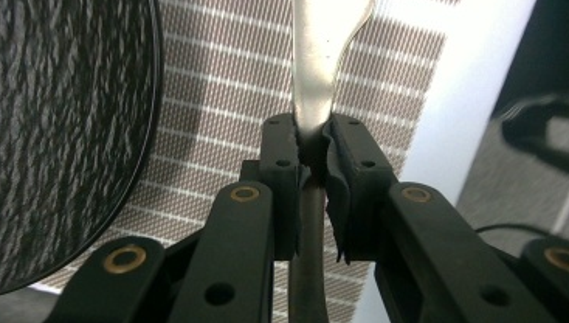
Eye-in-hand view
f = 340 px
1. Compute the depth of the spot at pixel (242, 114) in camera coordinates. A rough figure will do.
Somewhere near 6in.
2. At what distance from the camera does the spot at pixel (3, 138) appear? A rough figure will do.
Depth: 5in.
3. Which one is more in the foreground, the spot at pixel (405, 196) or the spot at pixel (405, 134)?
The spot at pixel (405, 196), it seems.
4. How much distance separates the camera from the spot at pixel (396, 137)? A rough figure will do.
About 6in from the camera.
